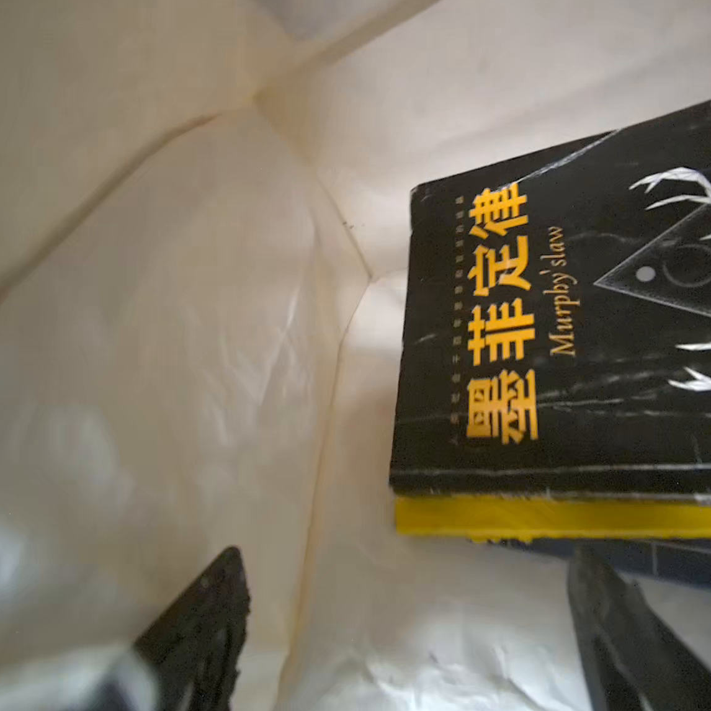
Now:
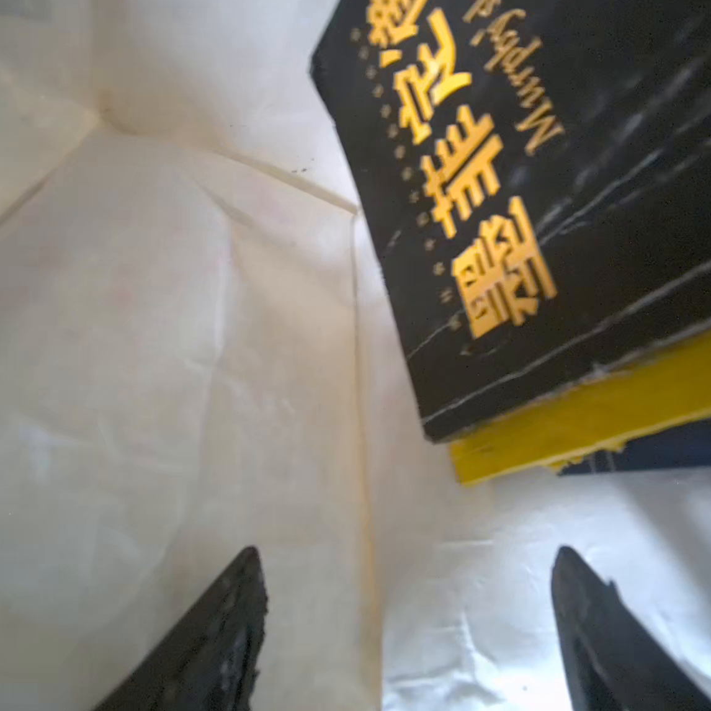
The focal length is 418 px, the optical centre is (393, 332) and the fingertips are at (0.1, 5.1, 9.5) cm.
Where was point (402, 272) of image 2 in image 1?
[423, 363]
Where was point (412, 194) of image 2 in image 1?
[456, 321]
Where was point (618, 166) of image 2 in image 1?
[598, 393]
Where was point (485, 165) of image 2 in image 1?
[519, 340]
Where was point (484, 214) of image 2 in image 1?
[506, 366]
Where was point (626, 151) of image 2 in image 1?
[606, 389]
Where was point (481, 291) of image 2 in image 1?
[484, 409]
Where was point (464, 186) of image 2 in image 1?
[499, 342]
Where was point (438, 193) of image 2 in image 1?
[478, 333]
